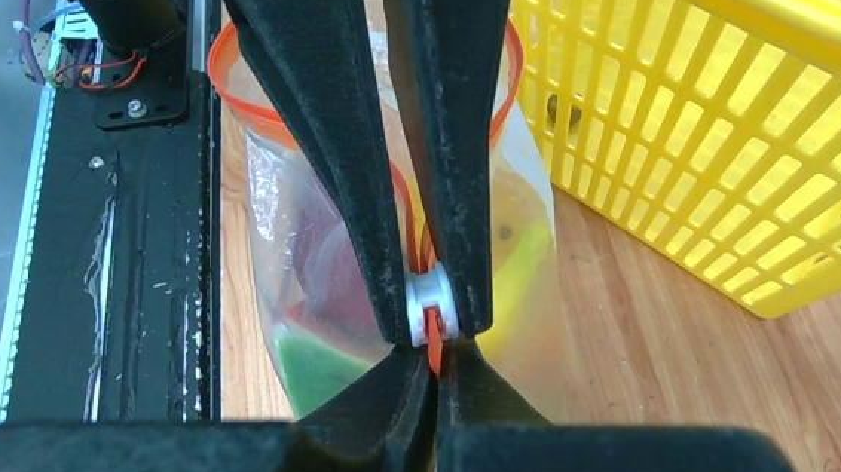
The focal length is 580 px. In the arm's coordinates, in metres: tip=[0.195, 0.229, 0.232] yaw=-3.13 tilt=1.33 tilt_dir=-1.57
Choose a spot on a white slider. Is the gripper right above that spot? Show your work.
White slider: at (428, 296)
Where the gripper would land: (441, 326)
Gap right in the picture ≈ -0.002 m
Gap up in the picture ≈ -0.009 m, after correcting for the viewing angle (in raw pixels, the point is above the landing spot)
Picture right, in the arm's axes = (cos(yaw), sin(yaw)) = (cos(-3.13), sin(-3.13)) = (-1.000, -0.012)
Picture up, in the arm's axes = (-sin(yaw), cos(yaw)) = (0.012, -1.000)
Move = gap right · picture right + gap up · picture up = -0.002 · (-1.000, -0.012) + (-0.009) · (0.012, -1.000) = (0.002, 0.009) m
Target = tip + move = (0.195, 0.229) + (0.002, 0.009) = (0.197, 0.238) m
Distance to move = √(0.002² + 0.009²) = 0.009 m
Lined up (within 0.02 m)? 0.009 < 0.02, so yes
